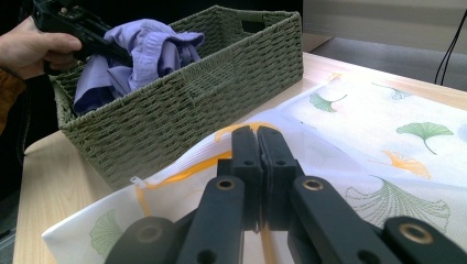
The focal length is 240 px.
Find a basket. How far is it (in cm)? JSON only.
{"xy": [131, 135], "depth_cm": 30.4}
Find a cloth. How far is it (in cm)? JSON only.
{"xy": [161, 48], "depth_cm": 33.7}
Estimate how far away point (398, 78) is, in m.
0.388
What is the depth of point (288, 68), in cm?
41.9
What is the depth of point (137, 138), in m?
0.310
